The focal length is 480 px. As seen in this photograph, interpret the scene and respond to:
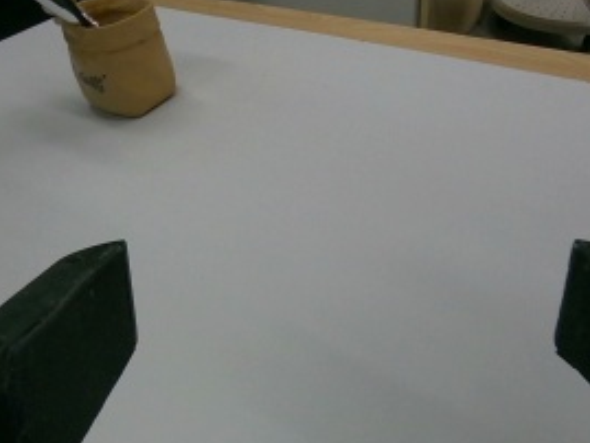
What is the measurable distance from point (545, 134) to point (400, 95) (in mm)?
113

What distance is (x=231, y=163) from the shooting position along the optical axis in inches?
13.44

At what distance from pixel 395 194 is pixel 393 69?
0.169 metres

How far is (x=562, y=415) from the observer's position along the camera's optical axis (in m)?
0.188

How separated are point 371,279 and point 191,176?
153 mm

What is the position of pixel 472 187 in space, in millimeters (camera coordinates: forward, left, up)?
(296, -111, 21)

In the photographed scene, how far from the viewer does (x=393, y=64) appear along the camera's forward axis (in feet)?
1.398

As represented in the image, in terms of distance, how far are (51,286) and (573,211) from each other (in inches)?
10.98

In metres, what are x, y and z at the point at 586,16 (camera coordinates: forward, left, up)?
(1.598, -0.987, 0.694)

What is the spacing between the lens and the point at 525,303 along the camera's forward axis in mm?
229

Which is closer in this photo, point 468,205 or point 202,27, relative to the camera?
point 468,205

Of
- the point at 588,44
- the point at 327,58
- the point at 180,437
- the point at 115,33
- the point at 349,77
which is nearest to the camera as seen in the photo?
the point at 180,437

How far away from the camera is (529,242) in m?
0.258

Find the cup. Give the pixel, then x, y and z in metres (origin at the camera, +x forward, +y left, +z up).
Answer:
(119, 60), at (0.372, 0.136, 0.125)

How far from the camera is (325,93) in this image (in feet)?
1.313

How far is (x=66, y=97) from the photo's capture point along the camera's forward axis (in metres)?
0.447

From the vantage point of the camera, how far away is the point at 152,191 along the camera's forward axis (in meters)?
0.327

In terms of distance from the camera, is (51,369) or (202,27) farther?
(202,27)
